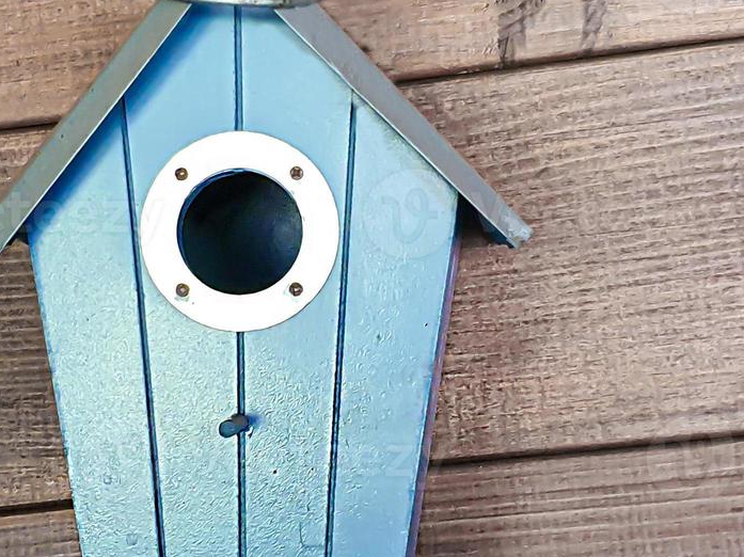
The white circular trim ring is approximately 5.5 cm in width.
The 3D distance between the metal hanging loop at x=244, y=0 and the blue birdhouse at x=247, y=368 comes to 10.1 cm.
